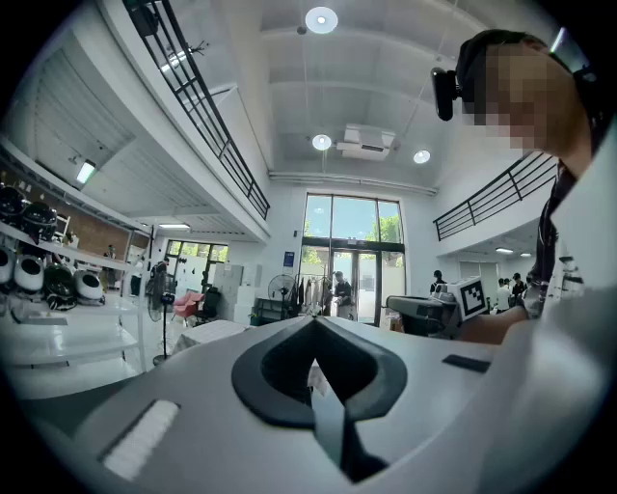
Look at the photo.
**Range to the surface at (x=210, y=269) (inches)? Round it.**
~158 in

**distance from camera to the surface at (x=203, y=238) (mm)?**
~4004 mm

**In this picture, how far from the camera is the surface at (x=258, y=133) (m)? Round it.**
~2.97 m

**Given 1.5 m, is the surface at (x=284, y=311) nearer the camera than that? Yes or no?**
No

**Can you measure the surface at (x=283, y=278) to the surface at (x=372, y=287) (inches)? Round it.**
~97 in

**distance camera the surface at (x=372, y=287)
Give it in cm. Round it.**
~380 cm

